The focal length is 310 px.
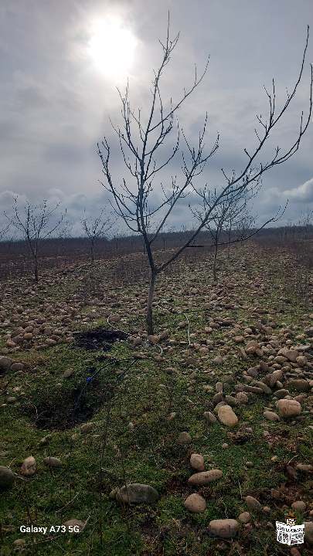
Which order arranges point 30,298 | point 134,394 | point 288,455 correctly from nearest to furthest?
point 288,455 < point 134,394 < point 30,298

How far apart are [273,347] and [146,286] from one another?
8063mm

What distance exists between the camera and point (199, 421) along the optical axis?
13.1 ft

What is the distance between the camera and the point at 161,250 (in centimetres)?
3509

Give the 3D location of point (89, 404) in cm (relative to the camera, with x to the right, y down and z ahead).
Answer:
(-99, 186, 454)

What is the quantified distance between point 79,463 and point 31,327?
15.5ft

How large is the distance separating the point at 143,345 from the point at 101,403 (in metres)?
2.10

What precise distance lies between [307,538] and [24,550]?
88.2 inches

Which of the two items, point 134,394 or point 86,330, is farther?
point 86,330

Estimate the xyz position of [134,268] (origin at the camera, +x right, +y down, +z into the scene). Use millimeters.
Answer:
(-1353, -604, 19281)

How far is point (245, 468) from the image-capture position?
3223mm

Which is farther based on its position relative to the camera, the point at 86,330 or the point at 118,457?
the point at 86,330

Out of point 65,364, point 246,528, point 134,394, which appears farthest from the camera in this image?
point 65,364

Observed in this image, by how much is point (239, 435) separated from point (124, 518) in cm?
162

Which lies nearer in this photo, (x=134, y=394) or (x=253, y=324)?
(x=134, y=394)

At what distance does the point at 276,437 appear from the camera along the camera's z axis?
143 inches

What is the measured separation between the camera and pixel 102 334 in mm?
7066

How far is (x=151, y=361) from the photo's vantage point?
5734mm

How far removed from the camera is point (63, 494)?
2955mm

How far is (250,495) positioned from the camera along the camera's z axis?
290cm

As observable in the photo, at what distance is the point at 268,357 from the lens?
18.3ft

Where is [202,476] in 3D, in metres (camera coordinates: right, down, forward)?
(0.46, 2.00, 3.10)

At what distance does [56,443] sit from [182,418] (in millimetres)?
1591
